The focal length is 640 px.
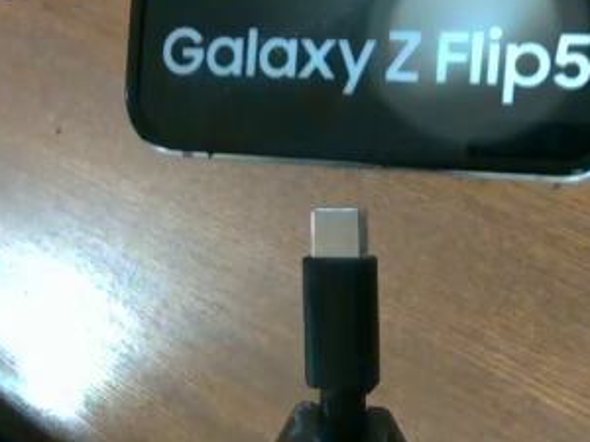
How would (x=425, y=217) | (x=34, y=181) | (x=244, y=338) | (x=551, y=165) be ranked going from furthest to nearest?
(x=34, y=181), (x=244, y=338), (x=425, y=217), (x=551, y=165)

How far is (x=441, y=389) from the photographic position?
0.273m

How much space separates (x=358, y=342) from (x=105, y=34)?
1.130 ft

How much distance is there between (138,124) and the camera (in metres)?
0.089

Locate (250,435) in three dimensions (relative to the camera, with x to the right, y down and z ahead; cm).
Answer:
(-2.0, 10.1, 30.7)

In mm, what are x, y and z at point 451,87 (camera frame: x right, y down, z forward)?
(19, -17, 77)

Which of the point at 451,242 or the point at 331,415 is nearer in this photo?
the point at 331,415

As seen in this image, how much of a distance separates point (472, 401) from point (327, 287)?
0.201 meters

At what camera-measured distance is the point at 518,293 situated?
266 millimetres

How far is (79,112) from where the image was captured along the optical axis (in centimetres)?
38.4

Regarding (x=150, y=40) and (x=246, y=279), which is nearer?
(x=150, y=40)

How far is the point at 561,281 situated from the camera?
0.852ft

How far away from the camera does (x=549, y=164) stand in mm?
74

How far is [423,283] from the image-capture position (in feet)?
0.931

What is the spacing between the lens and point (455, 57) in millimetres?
77

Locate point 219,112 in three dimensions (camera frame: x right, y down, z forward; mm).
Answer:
(-10, -14, 86)

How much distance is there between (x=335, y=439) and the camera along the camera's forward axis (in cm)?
8.4

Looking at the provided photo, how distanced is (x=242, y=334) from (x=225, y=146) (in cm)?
24.1

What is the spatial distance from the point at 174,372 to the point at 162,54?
0.868 feet

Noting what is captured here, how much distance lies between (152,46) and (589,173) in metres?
0.059

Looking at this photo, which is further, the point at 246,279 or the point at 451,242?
the point at 246,279

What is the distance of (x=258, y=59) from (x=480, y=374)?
219 millimetres

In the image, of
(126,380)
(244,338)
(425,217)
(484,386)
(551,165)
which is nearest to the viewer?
(551,165)
